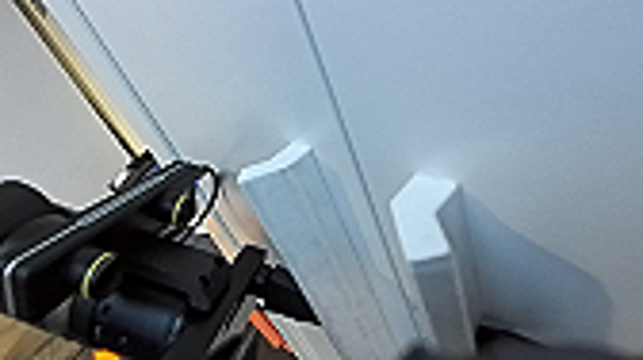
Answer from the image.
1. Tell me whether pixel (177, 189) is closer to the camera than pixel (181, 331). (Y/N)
N.
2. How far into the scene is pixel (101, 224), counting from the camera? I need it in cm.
15.3
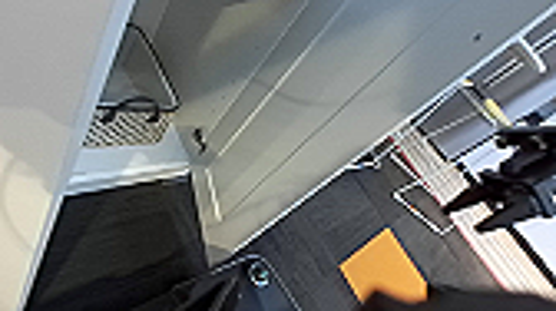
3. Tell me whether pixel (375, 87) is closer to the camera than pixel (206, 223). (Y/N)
Y.
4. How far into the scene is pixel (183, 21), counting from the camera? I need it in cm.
106.9
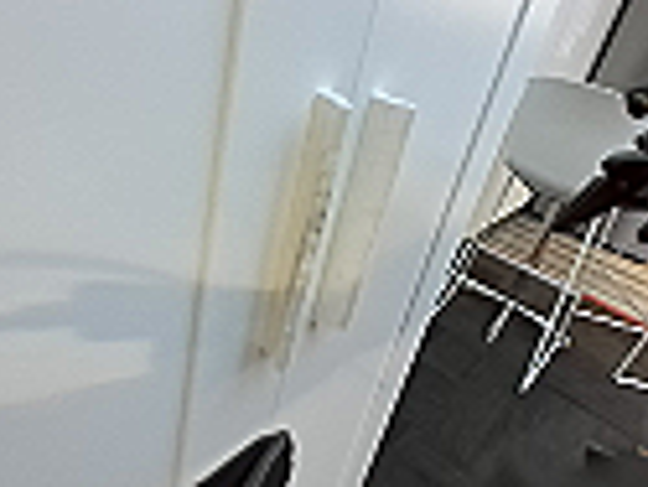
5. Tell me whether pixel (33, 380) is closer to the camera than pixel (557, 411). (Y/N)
Y.
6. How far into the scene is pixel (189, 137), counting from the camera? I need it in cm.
24.6
